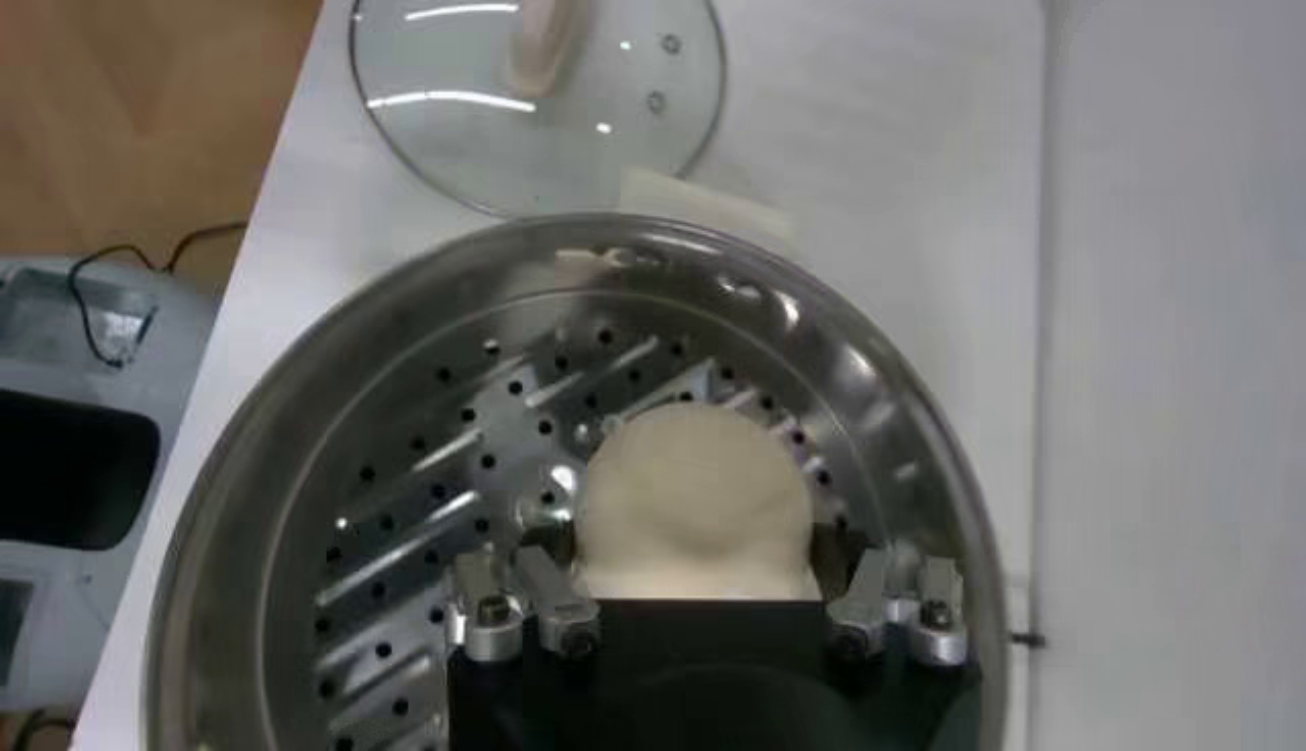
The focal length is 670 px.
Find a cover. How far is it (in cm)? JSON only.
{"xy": [615, 92], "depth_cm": 48.9}
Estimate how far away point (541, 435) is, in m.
0.303
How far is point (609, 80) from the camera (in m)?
0.490
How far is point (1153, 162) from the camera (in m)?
0.465
